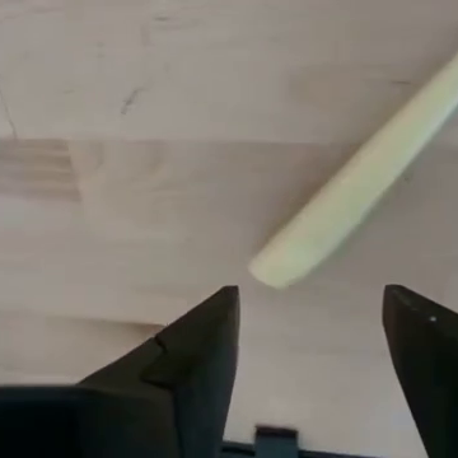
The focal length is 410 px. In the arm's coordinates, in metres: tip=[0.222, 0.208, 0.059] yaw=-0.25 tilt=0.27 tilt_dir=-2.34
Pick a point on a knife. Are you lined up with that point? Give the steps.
Knife: at (346, 204)
Going straight down, the gripper lands at: (318, 205)
Error right in the image ≈ 0.010 m
Error up in the image ≈ 0.002 m
Image right, in the arm's axes = (cos(yaw), sin(yaw)) = (cos(-0.25), sin(-0.25)) = (0.969, -0.247)
Image up, in the arm's axes = (-sin(yaw), cos(yaw)) = (0.247, 0.969)
Move = error right × image right + error up × image up = 0.010 × (0.969, -0.247) + 0.002 × (0.247, 0.969) = (0.010, -0.001) m
Goal = tip + move = (0.222, 0.208) + (0.010, -0.001) = (0.232, 0.207) m
Length of the move = √(0.010² + (-0.001)²) = 0.010 m
Lined up (within 0.02 m)? 0.010 < 0.02, so yes
